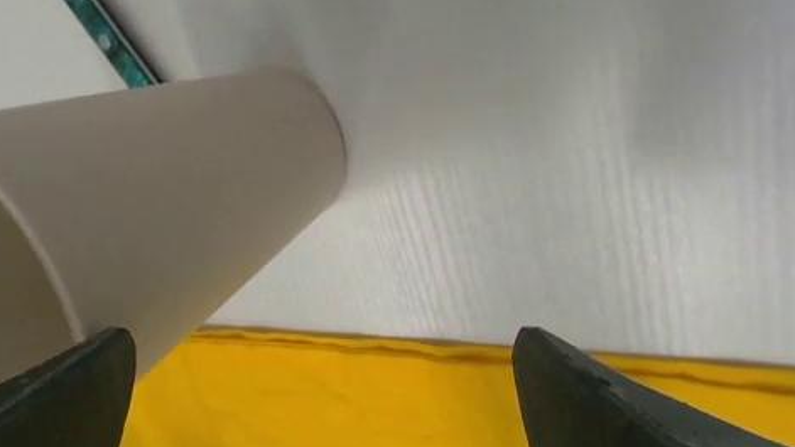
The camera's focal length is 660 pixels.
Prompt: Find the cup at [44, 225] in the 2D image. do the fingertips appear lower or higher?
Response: In the 2D image, the fingertips appear lower than the cup at [44, 225].

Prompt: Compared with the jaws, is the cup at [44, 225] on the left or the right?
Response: With the gripper as reference, the cup at [44, 225] sits to the left.

